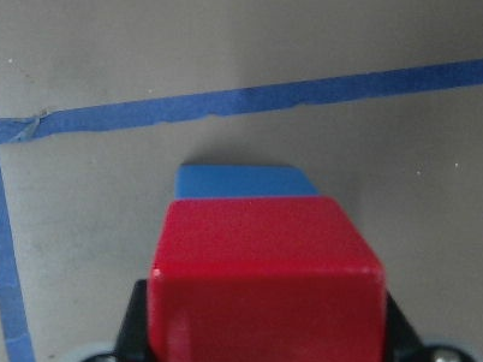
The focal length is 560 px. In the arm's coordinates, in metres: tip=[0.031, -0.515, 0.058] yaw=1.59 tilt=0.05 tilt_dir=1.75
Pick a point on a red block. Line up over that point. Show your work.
Red block: pixel (267, 289)
Going straight down, the gripper lands at: (256, 307)
Error right in the image ~ -0.001 m
Error up in the image ~ 0.019 m
Image right, in the arm's axes = (cos(yaw), sin(yaw)) = (cos(1.59), sin(1.59)) = (-0.019, 1.000)
Image up, in the arm's axes = (-sin(yaw), cos(yaw)) = (-1.000, -0.019)
Move = error right * image right + error up * image up = -0.001 * (-0.019, 1.000) + 0.019 * (-1.000, -0.019) = (-0.019, -0.001) m
New position = tip + move = (0.031, -0.515) + (-0.019, -0.001) = (0.012, -0.516) m
Length of the move = sqrt((-0.019)**2 + (-0.001)**2) = 0.019 m
Lined up before moving (within 0.02 m)? 0.019 < 0.02, so yes
